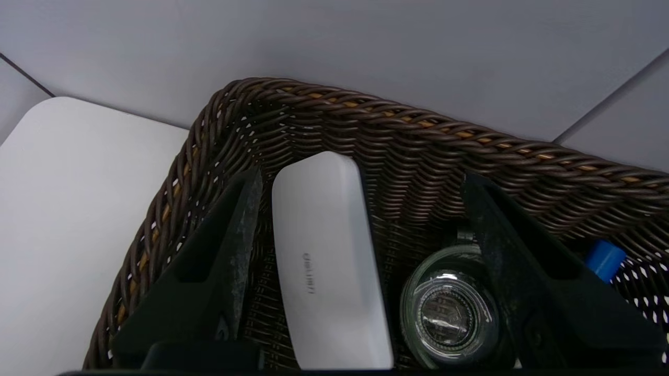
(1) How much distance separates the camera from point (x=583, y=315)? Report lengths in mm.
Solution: 65mm
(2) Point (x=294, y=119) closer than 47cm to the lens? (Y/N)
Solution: Y
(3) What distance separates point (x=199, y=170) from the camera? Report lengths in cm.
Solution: 17.3cm
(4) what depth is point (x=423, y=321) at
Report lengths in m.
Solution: 0.215m
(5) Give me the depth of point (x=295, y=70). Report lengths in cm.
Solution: 19.7cm
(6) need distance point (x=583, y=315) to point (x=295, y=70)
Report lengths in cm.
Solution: 17.7cm
